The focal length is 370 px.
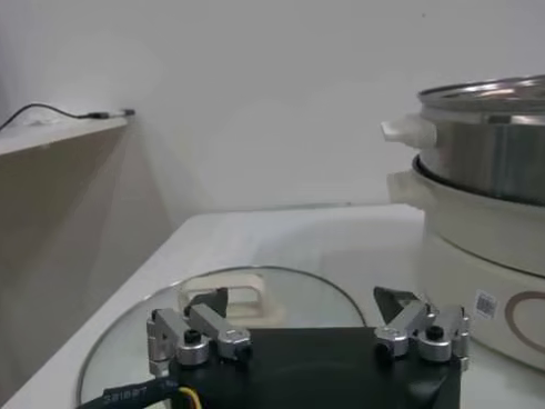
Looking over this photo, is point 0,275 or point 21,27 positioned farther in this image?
point 0,275

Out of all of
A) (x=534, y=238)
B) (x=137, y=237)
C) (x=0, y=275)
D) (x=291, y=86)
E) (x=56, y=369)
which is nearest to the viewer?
(x=534, y=238)

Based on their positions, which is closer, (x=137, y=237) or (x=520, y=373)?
(x=520, y=373)

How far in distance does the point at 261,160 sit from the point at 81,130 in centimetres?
31.5

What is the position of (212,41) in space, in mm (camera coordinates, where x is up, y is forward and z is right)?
(293, 662, -108)

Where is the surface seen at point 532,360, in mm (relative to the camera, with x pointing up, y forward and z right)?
(-125, 283, 209)

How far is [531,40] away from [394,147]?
268 millimetres

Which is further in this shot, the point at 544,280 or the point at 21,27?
the point at 21,27

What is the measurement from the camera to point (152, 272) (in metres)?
0.543

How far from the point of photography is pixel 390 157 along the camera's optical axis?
67.5cm

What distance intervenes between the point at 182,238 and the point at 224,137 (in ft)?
0.693

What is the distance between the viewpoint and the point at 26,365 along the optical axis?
99.9cm

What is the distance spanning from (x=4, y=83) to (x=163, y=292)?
0.605 meters

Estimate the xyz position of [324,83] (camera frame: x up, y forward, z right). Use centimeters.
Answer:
(21.6, 65.3, 9.4)

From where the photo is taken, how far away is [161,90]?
0.706 m

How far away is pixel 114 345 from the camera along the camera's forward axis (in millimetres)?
392

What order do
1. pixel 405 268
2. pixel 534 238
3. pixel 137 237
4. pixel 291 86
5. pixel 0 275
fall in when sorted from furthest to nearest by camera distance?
1. pixel 0 275
2. pixel 137 237
3. pixel 291 86
4. pixel 405 268
5. pixel 534 238

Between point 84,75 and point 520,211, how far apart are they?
2.501 feet

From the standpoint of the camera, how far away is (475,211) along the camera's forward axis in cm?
29.3

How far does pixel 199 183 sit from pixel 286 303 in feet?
1.320

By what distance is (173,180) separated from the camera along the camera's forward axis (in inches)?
29.88

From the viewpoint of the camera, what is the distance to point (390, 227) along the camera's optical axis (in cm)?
60.2

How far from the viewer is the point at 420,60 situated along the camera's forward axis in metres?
0.614
